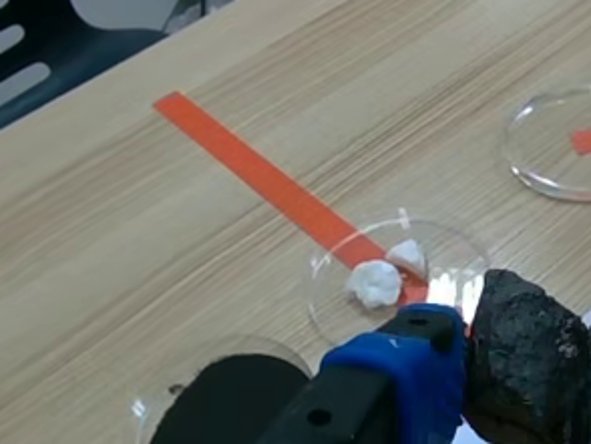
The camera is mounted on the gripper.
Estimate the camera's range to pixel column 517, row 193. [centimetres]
39.9 cm.

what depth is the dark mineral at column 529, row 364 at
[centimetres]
13.9 cm.

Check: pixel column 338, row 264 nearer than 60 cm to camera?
Yes.

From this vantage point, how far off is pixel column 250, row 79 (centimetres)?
52.6 cm.

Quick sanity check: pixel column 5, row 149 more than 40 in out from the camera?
No.

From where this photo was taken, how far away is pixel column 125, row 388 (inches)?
14.7 in.

